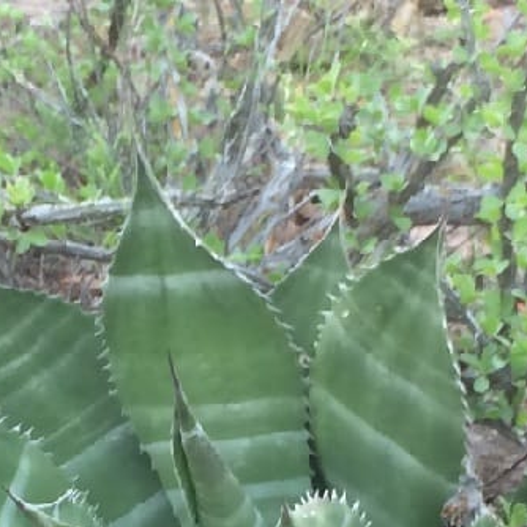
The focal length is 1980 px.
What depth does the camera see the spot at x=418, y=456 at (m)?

About 1.35 m

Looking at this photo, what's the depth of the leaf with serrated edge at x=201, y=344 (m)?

About 1.37 m

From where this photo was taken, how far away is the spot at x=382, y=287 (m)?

About 1.34 m

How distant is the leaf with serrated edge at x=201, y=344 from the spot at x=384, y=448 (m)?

About 0.15 m

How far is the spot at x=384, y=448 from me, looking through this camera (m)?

About 1.36 m

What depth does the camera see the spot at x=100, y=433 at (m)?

About 1.42 m

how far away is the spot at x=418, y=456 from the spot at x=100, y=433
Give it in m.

About 0.23 m

